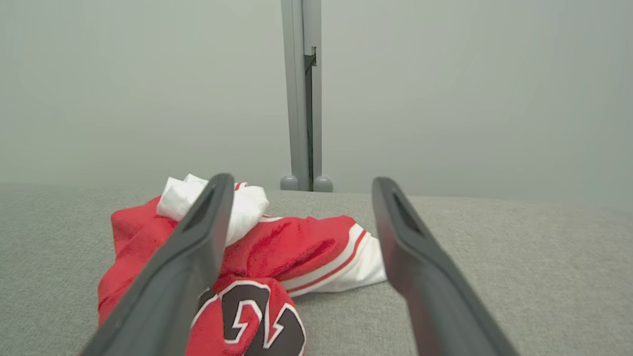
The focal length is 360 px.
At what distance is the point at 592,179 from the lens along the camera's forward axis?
2.122 ft

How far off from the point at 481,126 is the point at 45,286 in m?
0.649

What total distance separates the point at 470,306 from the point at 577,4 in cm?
65.9

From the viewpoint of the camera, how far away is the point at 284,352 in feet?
0.599

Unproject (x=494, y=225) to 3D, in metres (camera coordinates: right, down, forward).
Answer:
(0.177, 0.047, 0.356)

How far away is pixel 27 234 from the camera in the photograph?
1.132 ft

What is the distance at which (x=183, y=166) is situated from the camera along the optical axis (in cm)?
74.3

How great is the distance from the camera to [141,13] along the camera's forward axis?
0.613 meters

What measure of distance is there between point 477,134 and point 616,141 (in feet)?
0.775

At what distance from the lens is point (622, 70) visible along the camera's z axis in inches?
22.09

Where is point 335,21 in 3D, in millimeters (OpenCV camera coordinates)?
(32, -264, 583)

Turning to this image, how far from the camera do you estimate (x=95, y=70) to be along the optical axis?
67.2cm

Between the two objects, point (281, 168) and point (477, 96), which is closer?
point (477, 96)

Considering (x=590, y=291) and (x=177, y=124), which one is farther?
(x=177, y=124)

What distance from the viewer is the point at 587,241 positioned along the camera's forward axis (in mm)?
331

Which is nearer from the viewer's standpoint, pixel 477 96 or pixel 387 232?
pixel 387 232

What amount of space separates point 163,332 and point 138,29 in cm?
70.7

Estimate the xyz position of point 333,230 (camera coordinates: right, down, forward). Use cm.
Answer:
(1.2, 3.8, 26.1)

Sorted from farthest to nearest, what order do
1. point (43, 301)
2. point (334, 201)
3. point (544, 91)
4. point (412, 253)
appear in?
point (544, 91), point (334, 201), point (43, 301), point (412, 253)

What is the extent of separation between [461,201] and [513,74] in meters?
0.302

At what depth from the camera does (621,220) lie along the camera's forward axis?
14.67 inches

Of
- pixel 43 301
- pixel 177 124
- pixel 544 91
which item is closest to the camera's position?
pixel 43 301

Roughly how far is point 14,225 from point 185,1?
439 mm
